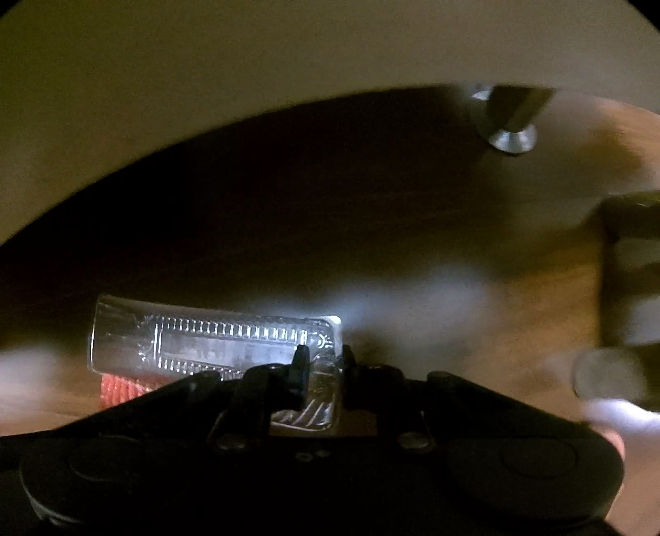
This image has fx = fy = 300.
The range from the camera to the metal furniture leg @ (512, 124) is 21 centimeters.
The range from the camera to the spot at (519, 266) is 23 centimeters.
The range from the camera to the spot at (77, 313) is 26 centimeters.
